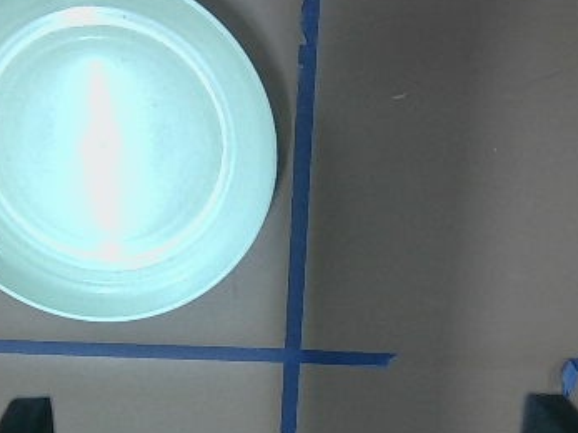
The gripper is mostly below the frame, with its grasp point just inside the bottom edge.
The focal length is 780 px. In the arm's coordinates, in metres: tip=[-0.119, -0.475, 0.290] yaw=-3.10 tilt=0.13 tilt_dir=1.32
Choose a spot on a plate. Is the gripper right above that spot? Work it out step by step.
Plate: pixel (95, 132)
Spot straight below the gripper: (279, 127)
Gap right in the picture ≈ -0.102 m
Gap up in the picture ≈ -0.001 m
Picture right, in the arm's axes = (cos(yaw), sin(yaw)) = (cos(-3.10), sin(-3.10)) = (-0.999, -0.042)
Picture up, in the arm's axes = (-sin(yaw), cos(yaw)) = (0.042, -0.999)
Move = gap right × picture right + gap up × picture up = -0.102 × (-0.999, -0.042) + (-0.001) × (0.042, -0.999) = (0.102, 0.005) m
New position = tip + move = (-0.119, -0.475) + (0.102, 0.005) = (-0.017, -0.470) m
Distance to move = √(0.102² + 0.005²) = 0.102 m
Lined up (within 0.02 m)? 0.102 ≥ 0.02, so no
